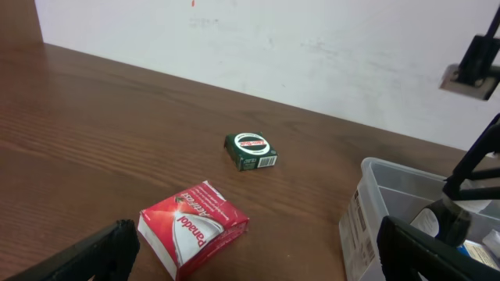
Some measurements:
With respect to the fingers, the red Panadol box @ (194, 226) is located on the left.
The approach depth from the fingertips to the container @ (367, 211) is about 0.113 meters.
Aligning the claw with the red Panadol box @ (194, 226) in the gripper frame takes 0.053 meters to the left and 0.104 meters down.
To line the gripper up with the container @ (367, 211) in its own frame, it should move 0.109 meters to the right and 0.091 meters down.
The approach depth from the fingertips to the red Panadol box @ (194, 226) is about 0.107 meters.
